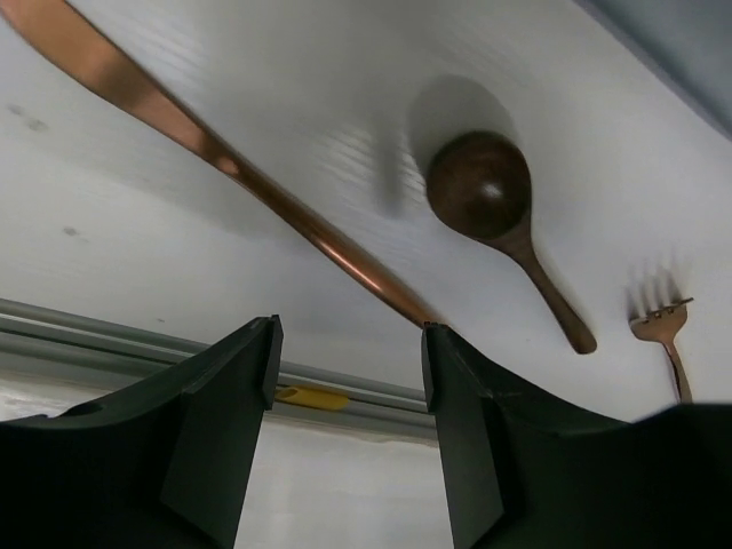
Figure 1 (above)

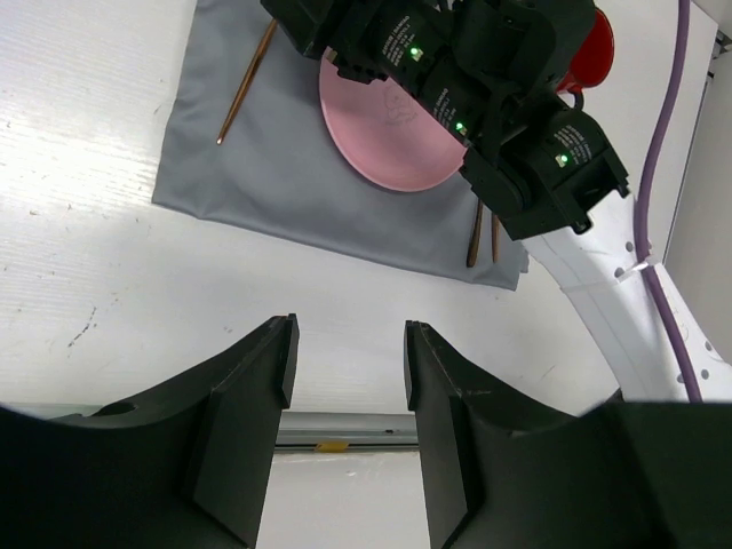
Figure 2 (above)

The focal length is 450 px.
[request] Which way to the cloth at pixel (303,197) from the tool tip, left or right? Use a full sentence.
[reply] With the gripper as reference, the cloth at pixel (303,197) sits to the left.
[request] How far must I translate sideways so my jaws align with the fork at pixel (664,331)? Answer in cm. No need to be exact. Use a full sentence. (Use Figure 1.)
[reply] The TCP must translate sideways to align with the fork at pixel (664,331), by 16 centimetres to the right.
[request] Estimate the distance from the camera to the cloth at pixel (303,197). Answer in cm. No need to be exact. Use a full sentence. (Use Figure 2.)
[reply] The cloth at pixel (303,197) appears at a camera distance of 45 centimetres.
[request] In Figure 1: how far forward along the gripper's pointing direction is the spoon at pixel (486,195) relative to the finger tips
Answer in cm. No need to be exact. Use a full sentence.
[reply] Ignoring sideways offset, the spoon at pixel (486,195) is ahead of the fingertips along the approach axis by 3 centimetres.
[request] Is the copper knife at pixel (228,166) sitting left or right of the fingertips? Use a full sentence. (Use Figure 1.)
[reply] To line up with the copper knife at pixel (228,166), the gripper must shift left.
